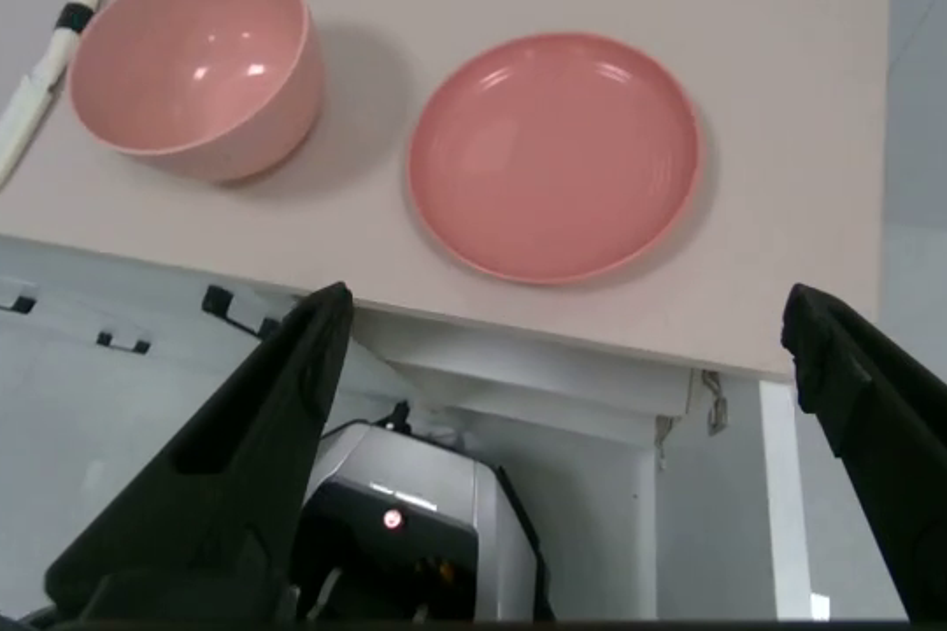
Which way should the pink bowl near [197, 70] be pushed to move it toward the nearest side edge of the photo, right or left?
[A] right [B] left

[B] left

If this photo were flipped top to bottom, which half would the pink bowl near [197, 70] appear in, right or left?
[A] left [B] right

[A] left

